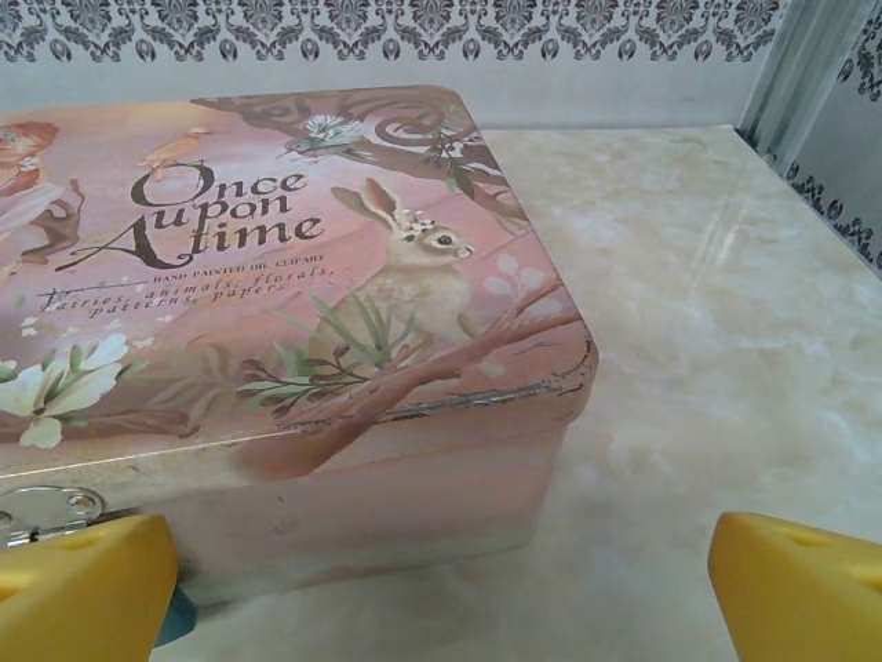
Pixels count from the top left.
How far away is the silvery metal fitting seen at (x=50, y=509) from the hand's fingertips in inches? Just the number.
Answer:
3.3
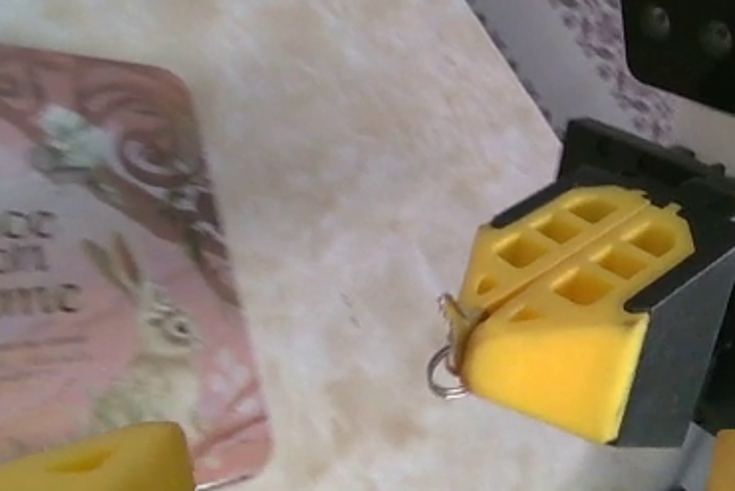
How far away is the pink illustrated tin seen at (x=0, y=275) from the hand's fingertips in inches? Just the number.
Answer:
8.6
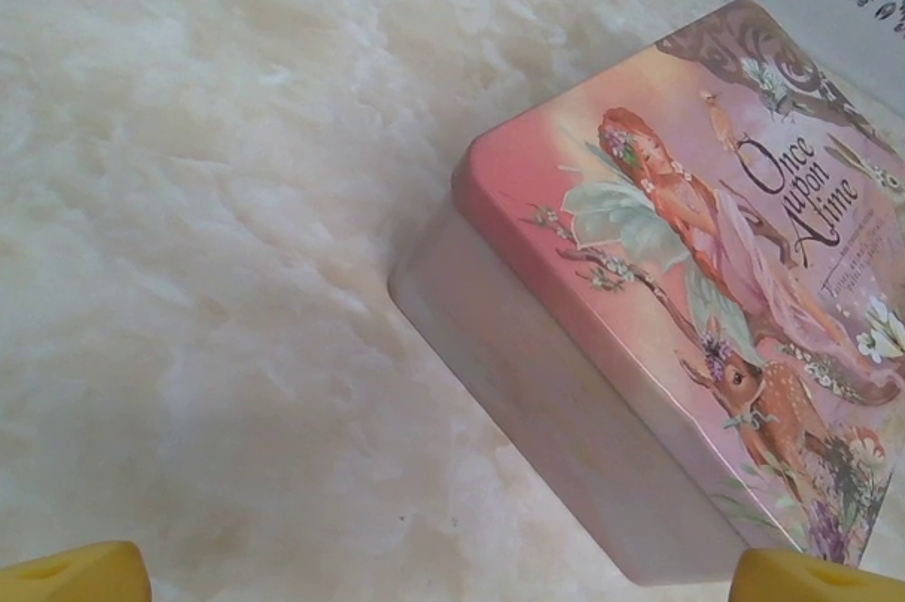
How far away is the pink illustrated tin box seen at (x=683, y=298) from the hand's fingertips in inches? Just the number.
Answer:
5.4
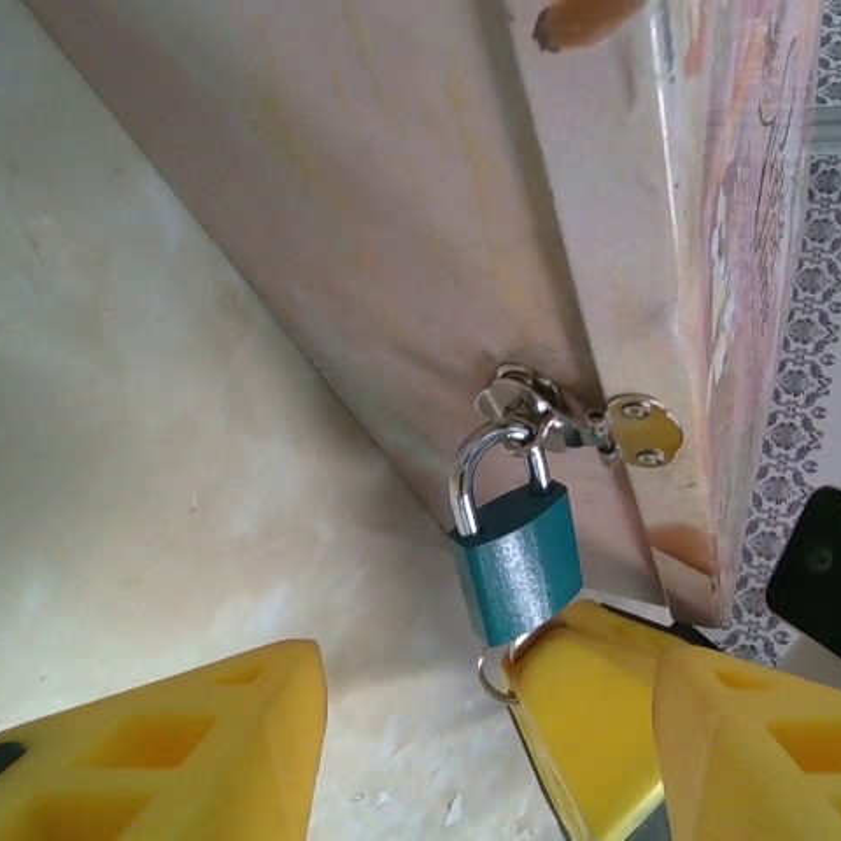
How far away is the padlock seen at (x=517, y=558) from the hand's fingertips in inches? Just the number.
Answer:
1.4
